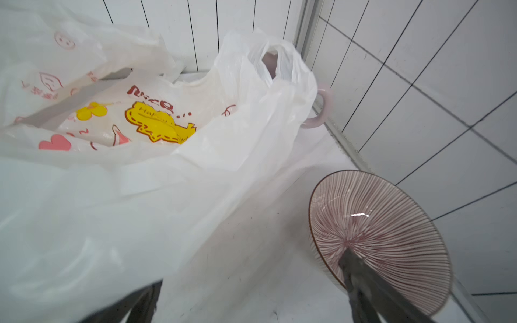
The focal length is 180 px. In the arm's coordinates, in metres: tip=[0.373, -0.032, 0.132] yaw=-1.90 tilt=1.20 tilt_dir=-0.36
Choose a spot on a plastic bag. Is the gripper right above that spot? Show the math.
Plastic bag: at (62, 49)
Going straight down, the gripper lands at: (244, 295)
Error right in the image ~ -0.185 m
Error up in the image ~ 0.161 m
Image right, in the arm's axes = (cos(yaw), sin(yaw)) = (cos(-1.90), sin(-1.90)) = (-0.323, -0.946)
Image up, in the arm's axes = (-sin(yaw), cos(yaw)) = (0.946, -0.323)
Move = error right * image right + error up * image up = -0.185 * (-0.323, -0.946) + 0.161 * (0.946, -0.323) = (0.212, 0.123) m
Target = tip + move = (0.373, -0.032) + (0.212, 0.123) = (0.585, 0.091) m
Distance to move = sqrt(0.212**2 + 0.123**2) = 0.245 m
Lined up (within 0.02 m)? 0.245 >= 0.02, so no
